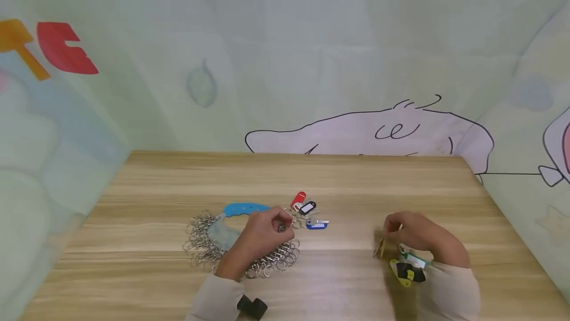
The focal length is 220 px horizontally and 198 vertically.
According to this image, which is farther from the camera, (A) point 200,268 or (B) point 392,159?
(B) point 392,159

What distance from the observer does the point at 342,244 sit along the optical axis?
0.477m

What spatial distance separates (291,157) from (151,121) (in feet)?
1.195

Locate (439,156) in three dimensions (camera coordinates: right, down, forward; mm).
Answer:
(450, -15, 674)

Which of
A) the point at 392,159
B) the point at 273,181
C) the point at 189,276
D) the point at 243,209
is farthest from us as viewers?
the point at 392,159

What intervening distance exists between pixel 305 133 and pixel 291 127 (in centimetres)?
4.8

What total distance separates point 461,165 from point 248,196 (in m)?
0.632

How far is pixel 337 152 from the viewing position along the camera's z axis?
653 mm

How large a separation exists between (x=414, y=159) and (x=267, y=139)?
447mm

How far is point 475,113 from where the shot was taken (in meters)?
0.555

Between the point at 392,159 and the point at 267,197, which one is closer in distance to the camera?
the point at 267,197

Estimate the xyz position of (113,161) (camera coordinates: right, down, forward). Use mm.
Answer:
(-462, 3, 558)

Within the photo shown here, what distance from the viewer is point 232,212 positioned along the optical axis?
0.505 metres

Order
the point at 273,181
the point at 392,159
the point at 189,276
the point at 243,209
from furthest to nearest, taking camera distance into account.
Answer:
1. the point at 392,159
2. the point at 273,181
3. the point at 243,209
4. the point at 189,276

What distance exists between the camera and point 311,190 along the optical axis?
1.872 feet

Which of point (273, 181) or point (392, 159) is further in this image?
point (392, 159)

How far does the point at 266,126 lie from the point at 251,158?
11.5 cm

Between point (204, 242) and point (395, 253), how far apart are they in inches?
16.14

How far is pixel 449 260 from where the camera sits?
1.080 ft

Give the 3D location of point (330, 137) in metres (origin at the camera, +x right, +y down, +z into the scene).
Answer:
(0.100, -0.071, 0.598)

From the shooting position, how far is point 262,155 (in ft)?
2.051

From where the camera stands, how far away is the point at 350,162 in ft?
2.091

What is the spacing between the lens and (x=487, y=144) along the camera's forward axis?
58.9 cm
